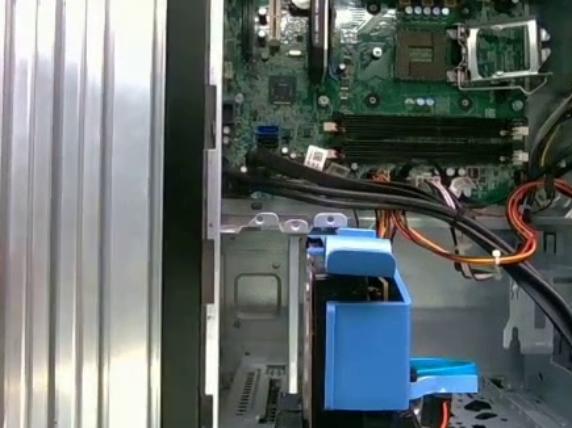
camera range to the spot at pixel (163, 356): 0.252 m
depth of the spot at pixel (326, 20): 0.339 m
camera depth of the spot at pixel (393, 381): 0.126 m
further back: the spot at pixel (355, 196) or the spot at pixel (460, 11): the spot at pixel (460, 11)
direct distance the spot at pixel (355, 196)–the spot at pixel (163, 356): 0.155 m
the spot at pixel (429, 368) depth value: 0.245 m
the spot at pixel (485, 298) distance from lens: 0.423 m
